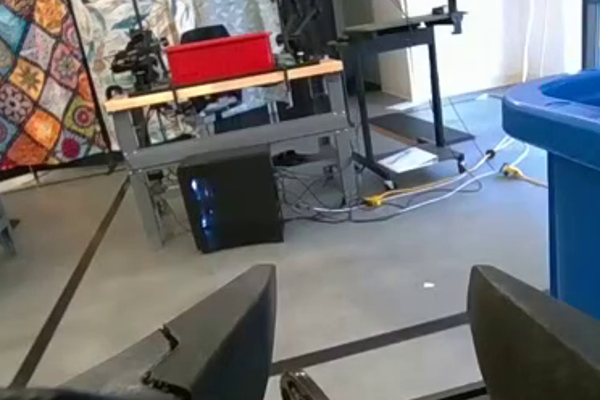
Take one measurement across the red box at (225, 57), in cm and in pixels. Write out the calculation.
Real span ≈ 53.0 cm
Edges: (169, 67), (271, 50)
Span in the image = sqrt((271 - 169)^2 + (67 - 50)^2) = 103 px
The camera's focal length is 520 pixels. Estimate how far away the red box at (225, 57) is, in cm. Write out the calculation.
Distance = focal length * real span / span in the image = 520 * 53.0 / 103 = 267.6 cm
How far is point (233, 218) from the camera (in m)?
2.733
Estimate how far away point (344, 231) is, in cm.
279.2
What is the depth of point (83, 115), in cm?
486.5
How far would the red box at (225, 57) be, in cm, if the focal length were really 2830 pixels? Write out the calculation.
Distance = focal length * real span / span in the image = 2830 * 53.0 / 103 = 1456.2 cm
